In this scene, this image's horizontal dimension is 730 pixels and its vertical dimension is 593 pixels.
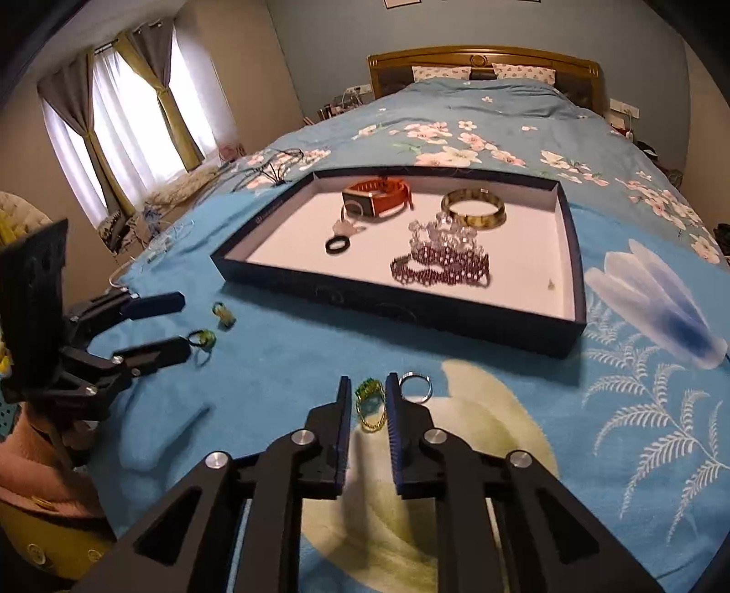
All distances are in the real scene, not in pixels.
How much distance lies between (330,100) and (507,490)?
3001mm

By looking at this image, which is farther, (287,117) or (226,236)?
(287,117)

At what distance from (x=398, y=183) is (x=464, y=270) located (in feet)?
0.47

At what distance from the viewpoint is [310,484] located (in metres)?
0.06

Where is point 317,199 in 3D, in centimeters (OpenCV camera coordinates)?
(-6.3, -14.9, 33.3)

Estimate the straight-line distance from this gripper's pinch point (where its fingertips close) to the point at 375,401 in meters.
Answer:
0.02

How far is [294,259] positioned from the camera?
250 mm

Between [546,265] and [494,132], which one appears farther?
[494,132]

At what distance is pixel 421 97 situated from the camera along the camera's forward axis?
124.6 cm

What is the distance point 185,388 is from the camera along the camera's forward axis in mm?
178

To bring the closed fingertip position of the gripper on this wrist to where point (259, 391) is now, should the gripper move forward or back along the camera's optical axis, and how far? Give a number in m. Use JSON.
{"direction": "forward", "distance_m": 0.035}

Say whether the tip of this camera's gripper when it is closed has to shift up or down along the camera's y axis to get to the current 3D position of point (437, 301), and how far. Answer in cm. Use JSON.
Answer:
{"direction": "up", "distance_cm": 4.4}

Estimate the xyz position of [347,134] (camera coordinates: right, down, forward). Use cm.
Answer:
(-7.0, -68.4, 89.3)

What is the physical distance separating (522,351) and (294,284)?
160mm

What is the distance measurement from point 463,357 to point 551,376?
0.175 ft

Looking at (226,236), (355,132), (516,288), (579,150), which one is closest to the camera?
(516,288)

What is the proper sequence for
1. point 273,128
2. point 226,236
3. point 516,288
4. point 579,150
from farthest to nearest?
point 273,128 → point 579,150 → point 226,236 → point 516,288

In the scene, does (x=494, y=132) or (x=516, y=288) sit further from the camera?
(x=494, y=132)

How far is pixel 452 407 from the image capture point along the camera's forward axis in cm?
13.2

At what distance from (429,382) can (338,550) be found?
0.10 metres

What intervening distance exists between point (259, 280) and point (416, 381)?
0.504 feet

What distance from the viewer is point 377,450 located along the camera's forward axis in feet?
0.42

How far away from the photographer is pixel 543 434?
0.356ft

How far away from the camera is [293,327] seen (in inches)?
7.66

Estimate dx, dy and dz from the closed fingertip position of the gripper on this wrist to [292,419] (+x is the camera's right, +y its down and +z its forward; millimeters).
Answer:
(-43, 22, 18)

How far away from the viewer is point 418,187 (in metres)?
0.28

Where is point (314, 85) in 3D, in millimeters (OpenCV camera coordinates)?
(-511, -2269, 2035)
